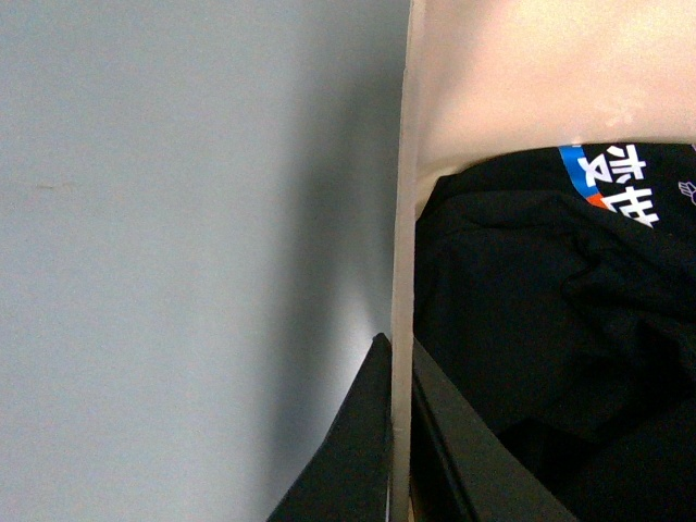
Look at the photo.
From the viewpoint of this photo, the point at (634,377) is 0.248 metres away.
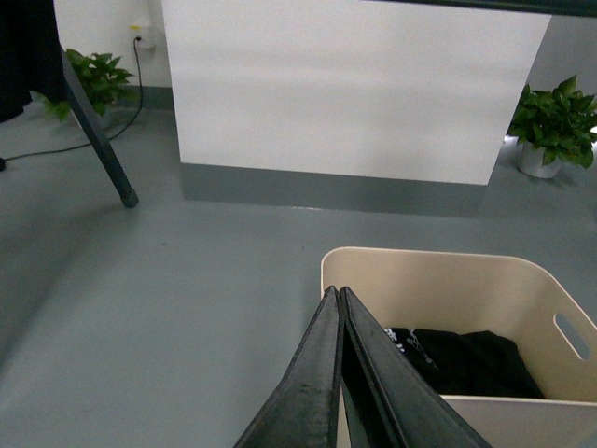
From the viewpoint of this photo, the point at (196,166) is 1.083 metres away.
